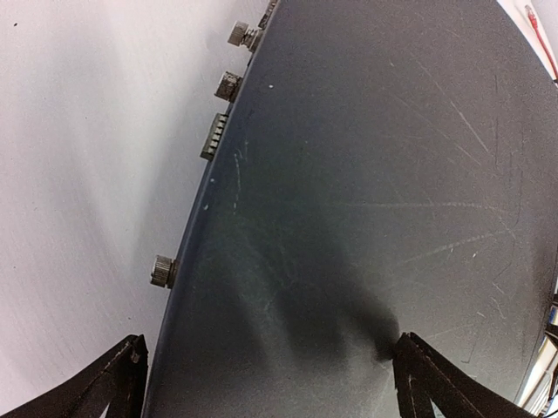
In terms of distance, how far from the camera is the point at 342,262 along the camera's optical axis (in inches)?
3.39

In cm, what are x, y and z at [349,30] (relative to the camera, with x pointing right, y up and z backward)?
(2.8, 6.1, -9.0)

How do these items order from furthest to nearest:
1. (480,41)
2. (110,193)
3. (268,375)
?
(480,41) → (110,193) → (268,375)

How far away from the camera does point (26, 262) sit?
9.0cm

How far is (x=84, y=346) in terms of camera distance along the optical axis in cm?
9.7

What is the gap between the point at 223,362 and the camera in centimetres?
7.3

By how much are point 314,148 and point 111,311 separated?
98 millimetres

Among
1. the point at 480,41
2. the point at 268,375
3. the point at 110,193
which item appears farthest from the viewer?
the point at 480,41

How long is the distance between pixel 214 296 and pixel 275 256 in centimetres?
1.9

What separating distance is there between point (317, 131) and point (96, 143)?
8.4 centimetres

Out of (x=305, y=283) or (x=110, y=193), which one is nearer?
(x=305, y=283)

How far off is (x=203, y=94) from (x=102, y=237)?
71 mm

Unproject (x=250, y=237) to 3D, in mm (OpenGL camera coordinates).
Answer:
(-5, -9, -77)

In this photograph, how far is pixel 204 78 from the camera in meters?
0.117

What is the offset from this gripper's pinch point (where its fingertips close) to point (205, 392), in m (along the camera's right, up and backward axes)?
(-0.018, 0.000, 0.022)

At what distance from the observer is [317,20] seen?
0.086m

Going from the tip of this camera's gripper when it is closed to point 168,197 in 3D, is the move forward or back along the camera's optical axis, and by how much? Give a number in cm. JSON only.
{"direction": "forward", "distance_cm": 1.9}

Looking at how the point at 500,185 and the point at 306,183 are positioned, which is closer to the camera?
the point at 306,183

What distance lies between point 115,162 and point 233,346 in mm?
80

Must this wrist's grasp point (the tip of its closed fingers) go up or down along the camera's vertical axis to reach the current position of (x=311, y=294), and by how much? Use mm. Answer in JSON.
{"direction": "up", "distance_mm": 27}

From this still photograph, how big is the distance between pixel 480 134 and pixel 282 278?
11.7 cm

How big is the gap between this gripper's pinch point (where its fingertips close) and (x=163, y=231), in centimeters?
6.1

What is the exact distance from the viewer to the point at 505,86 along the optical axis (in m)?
0.131

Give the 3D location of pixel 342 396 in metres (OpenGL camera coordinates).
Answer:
(0.025, -0.067, -0.087)

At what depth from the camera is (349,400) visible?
0.088 m

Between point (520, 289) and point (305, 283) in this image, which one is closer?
point (305, 283)

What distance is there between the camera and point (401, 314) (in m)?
0.095
